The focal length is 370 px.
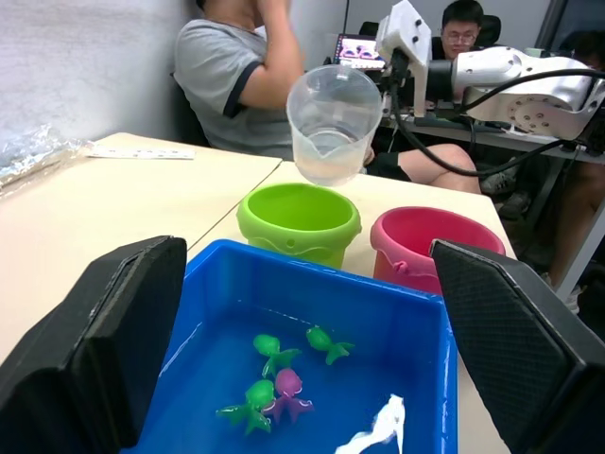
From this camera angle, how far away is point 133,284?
6.6 cm

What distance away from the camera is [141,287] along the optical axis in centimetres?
6.7

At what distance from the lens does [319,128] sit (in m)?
0.432

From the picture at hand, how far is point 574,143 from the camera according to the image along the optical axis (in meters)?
0.350

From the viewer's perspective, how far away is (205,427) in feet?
0.787

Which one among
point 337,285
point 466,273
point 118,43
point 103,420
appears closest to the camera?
point 103,420

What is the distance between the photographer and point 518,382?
6.5 centimetres

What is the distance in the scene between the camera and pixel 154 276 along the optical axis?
74mm

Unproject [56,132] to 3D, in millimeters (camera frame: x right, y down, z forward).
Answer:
(-447, -172, 672)

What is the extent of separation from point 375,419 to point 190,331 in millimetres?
154

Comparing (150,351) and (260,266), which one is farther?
(260,266)

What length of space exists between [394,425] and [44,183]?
2.069 feet

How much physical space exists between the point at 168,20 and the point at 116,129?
0.300 m

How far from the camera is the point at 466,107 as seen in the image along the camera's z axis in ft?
1.187

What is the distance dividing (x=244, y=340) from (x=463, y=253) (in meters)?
0.260

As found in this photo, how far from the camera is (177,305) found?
8.9cm

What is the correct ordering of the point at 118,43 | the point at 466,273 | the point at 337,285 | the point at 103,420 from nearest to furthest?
the point at 103,420, the point at 466,273, the point at 337,285, the point at 118,43

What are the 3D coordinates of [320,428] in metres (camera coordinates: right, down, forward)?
(0.014, 0.134, 0.243)

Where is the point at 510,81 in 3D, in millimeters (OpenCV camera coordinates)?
(190, -131, 330)

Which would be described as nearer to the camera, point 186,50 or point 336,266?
point 336,266

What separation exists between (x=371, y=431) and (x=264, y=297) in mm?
136

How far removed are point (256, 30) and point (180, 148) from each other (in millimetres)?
429
